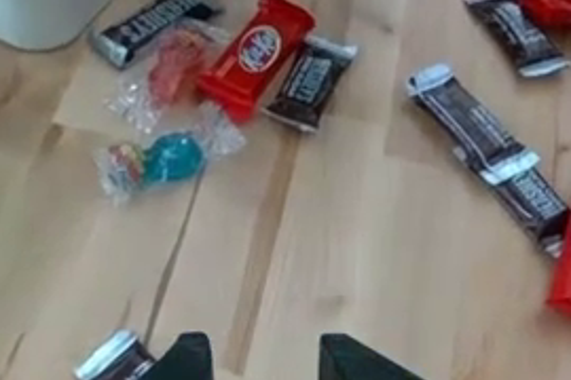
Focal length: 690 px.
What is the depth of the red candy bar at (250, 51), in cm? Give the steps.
Real span ≈ 3.0 cm
Endpoints: (234, 40), (277, 71)
Span in the image = √((277 - 234)² + (71 - 40)²) = 53 px
Distance from the camera = focal length × real span / span in the image = 690 × 3.0 / 53 = 39.1 cm
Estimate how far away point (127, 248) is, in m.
0.33
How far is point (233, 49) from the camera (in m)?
0.38
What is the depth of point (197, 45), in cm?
39.5
